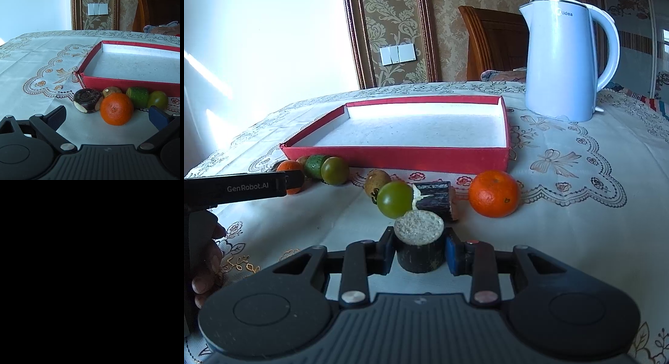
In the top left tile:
Measured from the camera, the red tray at [159, 88] is 21.1 centimeters away.
Along the camera's viewing axis, the green chunk at [137, 96] is 18.7 centimeters out.
The real width of the orange at [116, 108] is roughly 4.3 centimeters.
The image puts the orange at [116, 108] at a depth of 16.2 centimeters.
